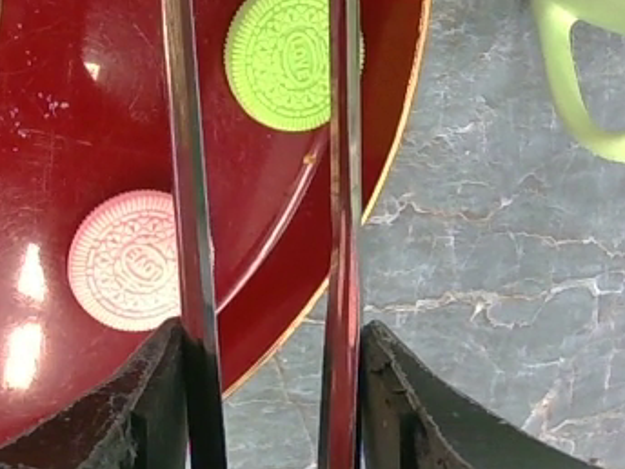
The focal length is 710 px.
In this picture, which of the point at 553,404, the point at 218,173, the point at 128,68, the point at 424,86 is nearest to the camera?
the point at 128,68

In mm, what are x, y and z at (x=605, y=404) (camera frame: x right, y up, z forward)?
(146, -85, 356)

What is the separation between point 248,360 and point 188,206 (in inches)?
3.98

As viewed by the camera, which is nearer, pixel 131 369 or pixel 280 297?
pixel 131 369

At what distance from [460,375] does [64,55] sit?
204 mm

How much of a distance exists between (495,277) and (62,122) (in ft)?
0.595

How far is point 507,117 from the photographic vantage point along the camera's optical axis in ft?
0.889

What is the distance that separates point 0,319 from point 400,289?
0.144m

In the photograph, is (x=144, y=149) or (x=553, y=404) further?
(x=553, y=404)

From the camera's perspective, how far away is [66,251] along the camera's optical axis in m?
0.210

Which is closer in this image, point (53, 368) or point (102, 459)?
point (102, 459)

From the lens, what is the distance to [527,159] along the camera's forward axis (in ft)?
0.924

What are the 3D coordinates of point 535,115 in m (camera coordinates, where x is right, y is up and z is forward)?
(0.085, 0.045, 0.276)

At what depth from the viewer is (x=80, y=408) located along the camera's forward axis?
0.317 ft

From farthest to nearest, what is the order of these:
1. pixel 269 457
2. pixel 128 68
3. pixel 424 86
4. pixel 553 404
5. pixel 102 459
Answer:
1. pixel 553 404
2. pixel 269 457
3. pixel 424 86
4. pixel 128 68
5. pixel 102 459

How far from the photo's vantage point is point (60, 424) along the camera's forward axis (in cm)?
9.1

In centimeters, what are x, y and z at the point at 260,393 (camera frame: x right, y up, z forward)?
(-1.9, -5.9, 26.3)

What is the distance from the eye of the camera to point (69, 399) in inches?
8.91

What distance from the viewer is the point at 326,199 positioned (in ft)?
0.759

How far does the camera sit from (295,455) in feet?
0.919

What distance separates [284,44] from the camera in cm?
21.0

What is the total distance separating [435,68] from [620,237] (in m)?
0.131

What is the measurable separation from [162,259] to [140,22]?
6.9 centimetres
